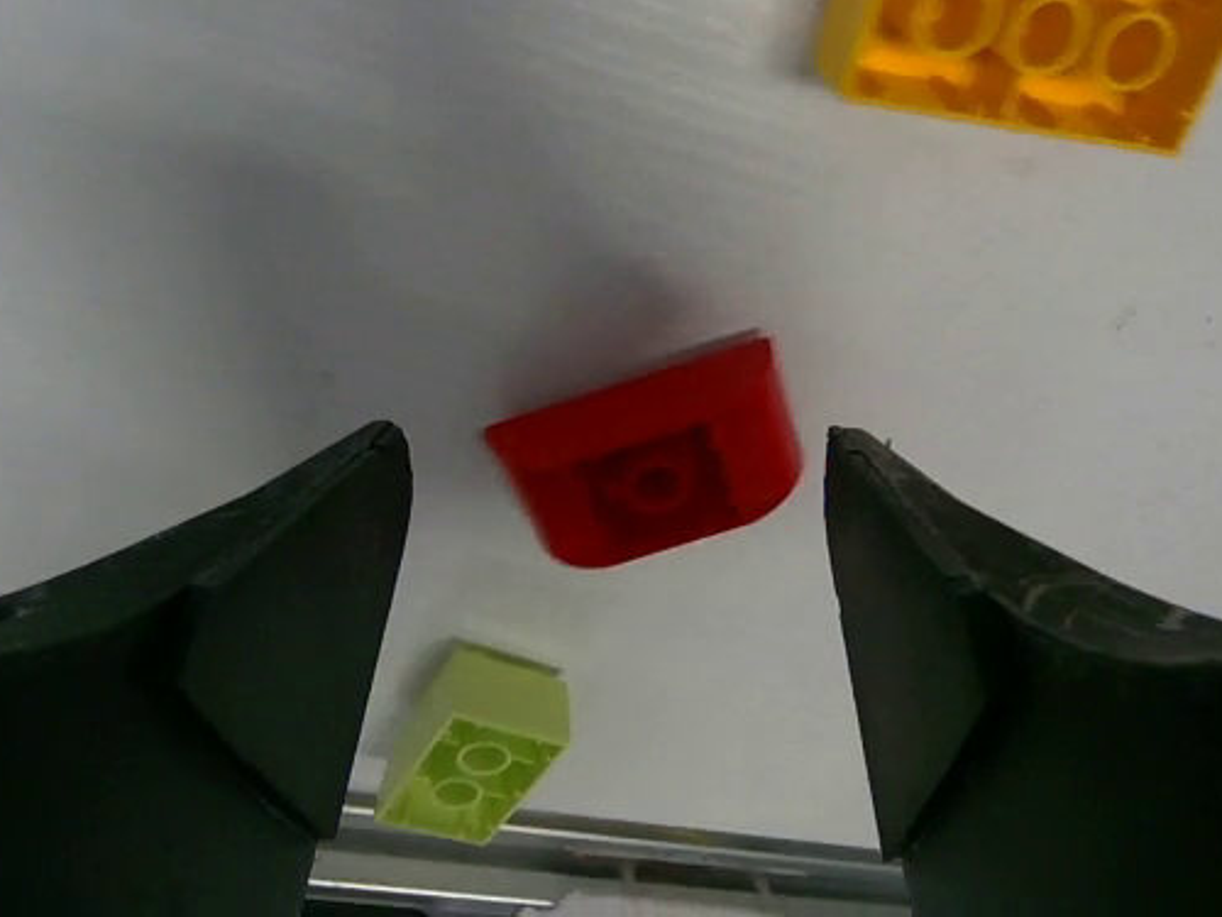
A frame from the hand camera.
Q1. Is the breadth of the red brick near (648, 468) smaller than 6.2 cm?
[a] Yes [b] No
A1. [a]

